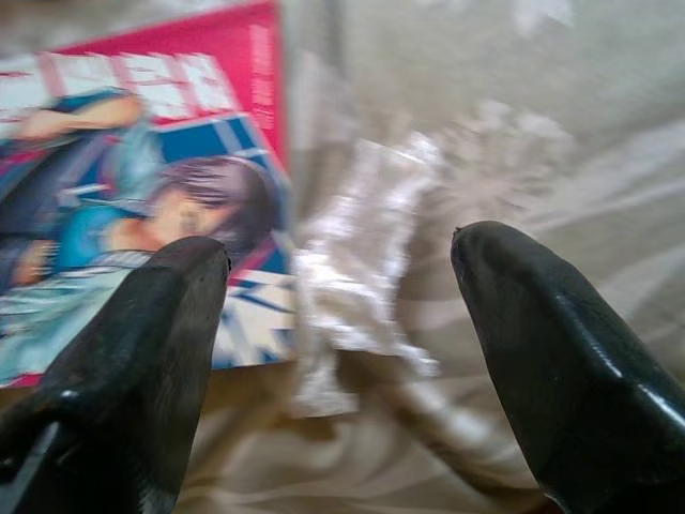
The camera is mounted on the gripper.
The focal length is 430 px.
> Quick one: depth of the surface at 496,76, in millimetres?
171 millimetres
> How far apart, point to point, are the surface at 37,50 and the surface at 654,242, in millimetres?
274 millimetres
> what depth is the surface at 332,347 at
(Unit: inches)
5.7 inches
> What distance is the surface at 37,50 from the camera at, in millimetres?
203 millimetres
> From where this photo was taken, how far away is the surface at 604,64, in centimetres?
16.5 centimetres
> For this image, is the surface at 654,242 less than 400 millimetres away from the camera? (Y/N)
Y
